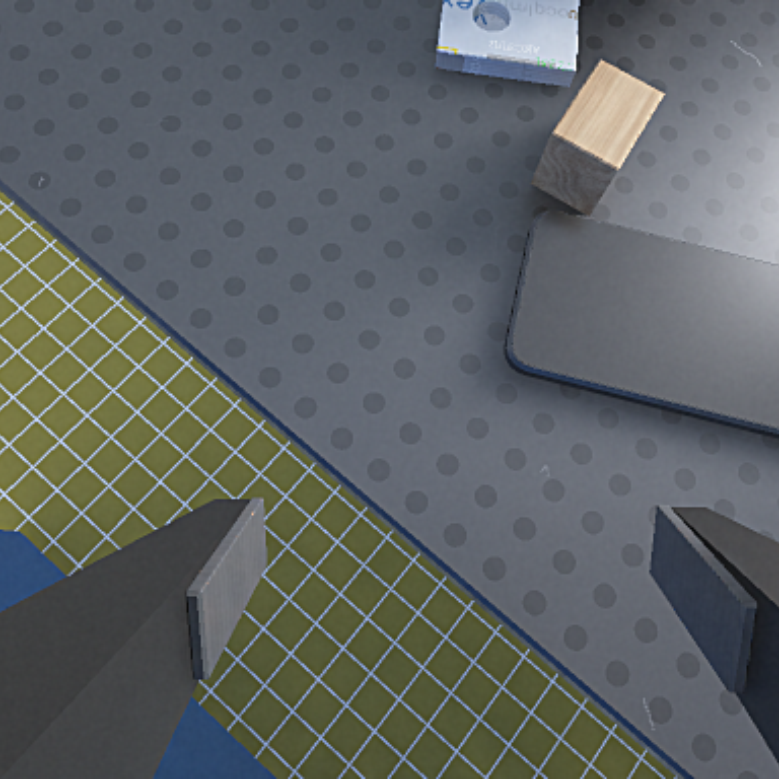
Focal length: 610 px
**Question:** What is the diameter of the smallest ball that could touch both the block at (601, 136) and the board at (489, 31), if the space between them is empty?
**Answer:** 1.6 centimetres.

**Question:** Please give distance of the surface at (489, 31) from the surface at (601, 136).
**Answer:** 9.1 centimetres.

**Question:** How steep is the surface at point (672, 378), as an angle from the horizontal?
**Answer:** 0°.

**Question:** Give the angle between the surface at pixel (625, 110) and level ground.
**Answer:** 0°.

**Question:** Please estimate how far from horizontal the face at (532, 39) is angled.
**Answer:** 0°.

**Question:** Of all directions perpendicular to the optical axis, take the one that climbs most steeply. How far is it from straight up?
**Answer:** 74°.

